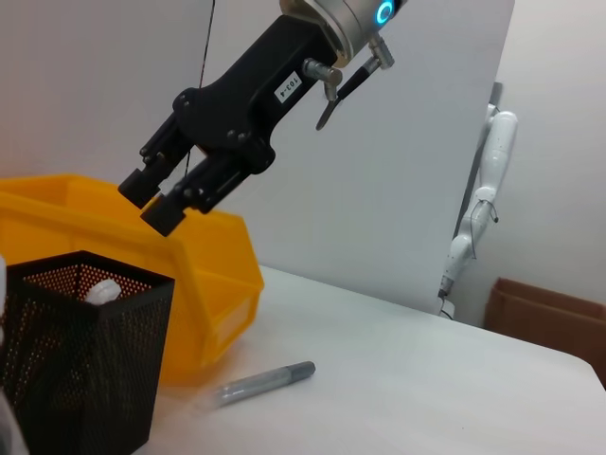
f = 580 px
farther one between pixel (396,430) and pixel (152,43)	pixel (152,43)
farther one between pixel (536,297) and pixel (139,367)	pixel (536,297)
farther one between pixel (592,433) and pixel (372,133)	pixel (372,133)
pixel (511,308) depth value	250.7 cm
